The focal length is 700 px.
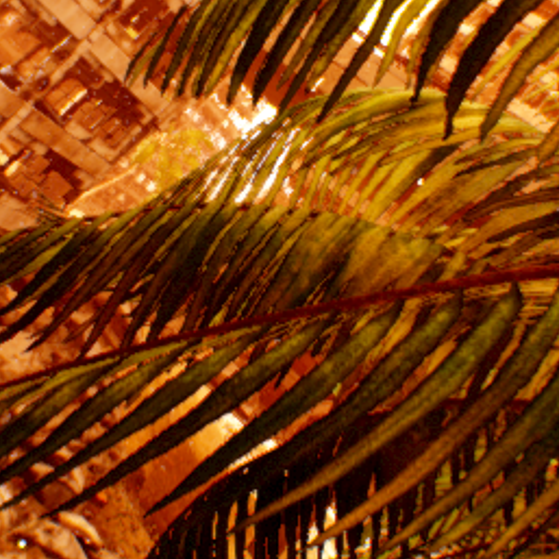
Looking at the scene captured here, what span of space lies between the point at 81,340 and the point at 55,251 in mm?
21648

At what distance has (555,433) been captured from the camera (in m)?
1.68

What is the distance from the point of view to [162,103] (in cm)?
2344

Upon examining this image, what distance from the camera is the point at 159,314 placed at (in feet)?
10.6

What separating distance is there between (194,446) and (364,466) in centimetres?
3113

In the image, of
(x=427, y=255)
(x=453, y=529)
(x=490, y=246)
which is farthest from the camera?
(x=490, y=246)

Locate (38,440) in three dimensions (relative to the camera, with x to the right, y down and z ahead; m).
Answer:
(-6.07, 3.89, 17.96)

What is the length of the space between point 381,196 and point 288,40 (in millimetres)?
2570

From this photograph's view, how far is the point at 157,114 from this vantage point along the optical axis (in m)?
23.7

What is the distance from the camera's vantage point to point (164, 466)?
3058cm

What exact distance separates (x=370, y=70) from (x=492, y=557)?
28.8 metres

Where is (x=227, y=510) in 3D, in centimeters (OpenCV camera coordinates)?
(-26, 108, 355)

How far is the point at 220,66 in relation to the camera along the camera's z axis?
2.29 m

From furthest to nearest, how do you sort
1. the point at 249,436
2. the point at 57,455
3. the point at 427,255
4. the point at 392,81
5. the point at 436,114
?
the point at 392,81 → the point at 57,455 → the point at 436,114 → the point at 427,255 → the point at 249,436

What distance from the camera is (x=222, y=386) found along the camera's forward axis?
1.53m

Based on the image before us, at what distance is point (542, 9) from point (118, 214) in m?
55.5

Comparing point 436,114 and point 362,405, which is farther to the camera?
point 436,114

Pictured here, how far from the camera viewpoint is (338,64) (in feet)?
104

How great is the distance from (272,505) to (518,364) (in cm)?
68

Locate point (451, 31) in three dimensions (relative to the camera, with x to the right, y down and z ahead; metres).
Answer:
(0.47, -0.68, 1.83)

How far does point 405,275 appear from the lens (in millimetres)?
3202

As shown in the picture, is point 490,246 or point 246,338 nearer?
point 246,338

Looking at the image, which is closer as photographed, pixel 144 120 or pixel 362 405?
pixel 362 405
